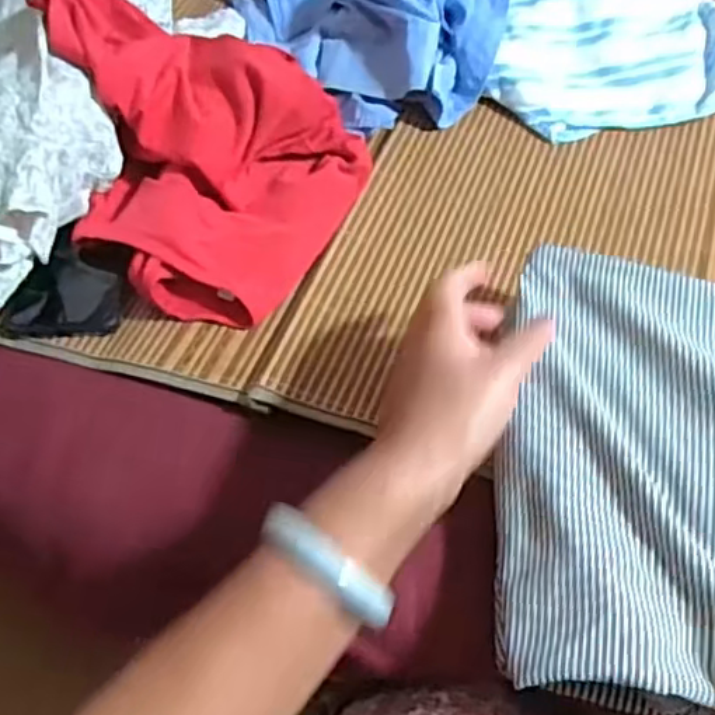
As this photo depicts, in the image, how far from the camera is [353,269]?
0.563 metres

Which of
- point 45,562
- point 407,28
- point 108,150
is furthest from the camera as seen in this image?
point 407,28

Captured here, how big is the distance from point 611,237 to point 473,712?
0.345 metres

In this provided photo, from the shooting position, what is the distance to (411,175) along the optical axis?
60.8cm

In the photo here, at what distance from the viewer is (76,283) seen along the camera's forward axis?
1.953 ft

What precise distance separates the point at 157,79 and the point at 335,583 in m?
0.394

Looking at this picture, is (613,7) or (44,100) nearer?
(44,100)

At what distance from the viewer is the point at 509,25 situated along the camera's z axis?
0.674 metres

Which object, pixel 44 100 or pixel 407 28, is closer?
pixel 44 100

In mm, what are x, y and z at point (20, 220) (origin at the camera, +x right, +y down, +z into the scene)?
(-205, -83, 489)

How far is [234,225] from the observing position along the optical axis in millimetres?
580

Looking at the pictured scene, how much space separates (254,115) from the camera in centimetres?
59.3

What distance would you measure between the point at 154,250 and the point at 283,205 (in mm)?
110

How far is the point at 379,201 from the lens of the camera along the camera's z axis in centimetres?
59.1

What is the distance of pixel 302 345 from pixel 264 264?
0.243 feet

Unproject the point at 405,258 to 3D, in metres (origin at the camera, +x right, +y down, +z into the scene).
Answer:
(0.034, -0.070, 0.571)

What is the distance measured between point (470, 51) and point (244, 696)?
1.724 feet

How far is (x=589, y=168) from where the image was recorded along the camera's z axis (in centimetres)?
62.8

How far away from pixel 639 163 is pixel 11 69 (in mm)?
468

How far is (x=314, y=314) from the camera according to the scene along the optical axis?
0.543 metres

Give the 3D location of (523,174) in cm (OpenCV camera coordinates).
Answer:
(12.8, -14.1, 62.4)

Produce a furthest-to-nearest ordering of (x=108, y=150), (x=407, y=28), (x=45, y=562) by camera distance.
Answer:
(x=407, y=28)
(x=108, y=150)
(x=45, y=562)

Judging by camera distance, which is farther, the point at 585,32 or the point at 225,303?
the point at 585,32
